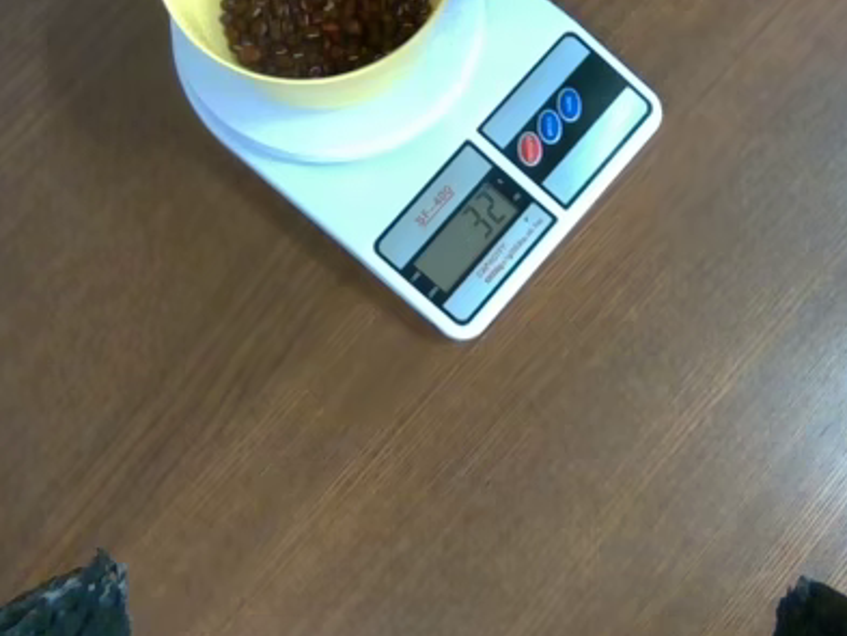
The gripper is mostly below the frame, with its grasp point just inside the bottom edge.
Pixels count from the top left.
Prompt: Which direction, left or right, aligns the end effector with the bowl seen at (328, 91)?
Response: Left

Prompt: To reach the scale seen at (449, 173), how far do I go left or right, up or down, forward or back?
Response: 0.2 inches left, 0.4 inches up and 10.0 inches forward

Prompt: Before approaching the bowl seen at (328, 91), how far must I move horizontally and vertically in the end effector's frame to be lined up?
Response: 2.0 inches left and 1.9 inches up

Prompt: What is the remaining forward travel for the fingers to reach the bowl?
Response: About 8.6 inches

